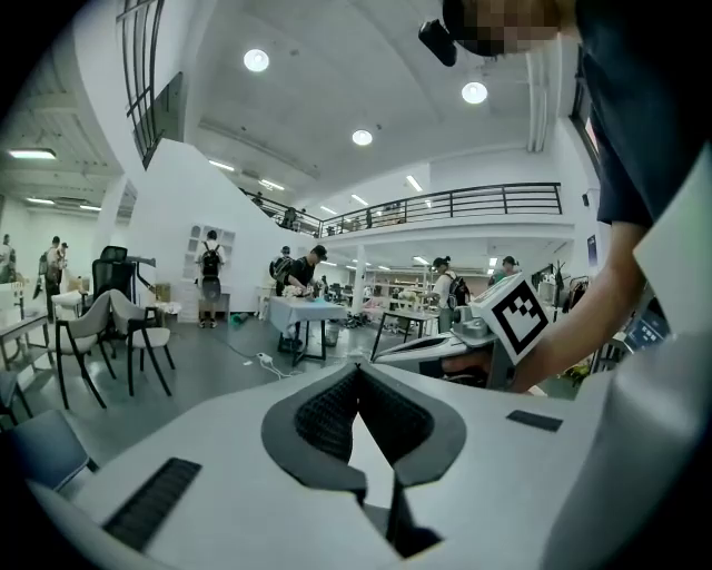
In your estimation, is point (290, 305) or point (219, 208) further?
point (219, 208)

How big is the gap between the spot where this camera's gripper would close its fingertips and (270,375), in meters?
2.005

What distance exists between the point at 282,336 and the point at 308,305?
821 millimetres

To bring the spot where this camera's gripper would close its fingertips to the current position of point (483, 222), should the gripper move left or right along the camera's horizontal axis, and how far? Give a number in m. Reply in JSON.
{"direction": "right", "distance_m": 3.079}

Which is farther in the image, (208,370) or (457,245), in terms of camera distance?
(457,245)

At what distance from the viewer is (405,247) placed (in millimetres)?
5522

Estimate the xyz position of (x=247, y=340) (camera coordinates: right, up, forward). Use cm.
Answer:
(-176.0, -98.5, 237.9)

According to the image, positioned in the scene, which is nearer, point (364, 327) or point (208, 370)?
point (208, 370)

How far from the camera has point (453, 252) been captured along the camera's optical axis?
205.96 inches

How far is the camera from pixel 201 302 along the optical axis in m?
2.533

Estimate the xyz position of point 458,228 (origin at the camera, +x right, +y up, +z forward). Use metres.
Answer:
(2.644, 1.307, 3.846)

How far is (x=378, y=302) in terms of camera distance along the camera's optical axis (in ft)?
19.156

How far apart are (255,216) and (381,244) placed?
149.57 inches

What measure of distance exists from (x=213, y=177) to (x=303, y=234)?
404.5 cm

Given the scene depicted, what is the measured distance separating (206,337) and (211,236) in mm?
1848

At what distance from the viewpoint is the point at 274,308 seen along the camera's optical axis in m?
2.011

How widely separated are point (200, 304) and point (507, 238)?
691.1 centimetres

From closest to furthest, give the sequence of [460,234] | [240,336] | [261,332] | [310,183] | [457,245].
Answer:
[240,336], [261,332], [460,234], [457,245], [310,183]

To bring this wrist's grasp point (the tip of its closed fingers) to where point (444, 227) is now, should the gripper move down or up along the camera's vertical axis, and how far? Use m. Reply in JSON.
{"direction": "up", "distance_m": 1.431}

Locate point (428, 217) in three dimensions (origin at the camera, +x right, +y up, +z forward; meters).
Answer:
(2.200, 1.873, 4.693)

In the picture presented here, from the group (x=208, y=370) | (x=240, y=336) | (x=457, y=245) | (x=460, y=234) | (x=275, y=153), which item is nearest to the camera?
(x=208, y=370)

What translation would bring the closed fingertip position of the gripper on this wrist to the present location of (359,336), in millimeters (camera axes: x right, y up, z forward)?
(78, -1200, 3465)

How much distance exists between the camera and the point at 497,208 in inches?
134.31

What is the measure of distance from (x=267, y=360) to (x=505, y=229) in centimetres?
532.6

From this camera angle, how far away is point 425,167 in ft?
18.151

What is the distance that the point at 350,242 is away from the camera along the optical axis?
6069mm

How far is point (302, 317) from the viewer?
5.726 ft
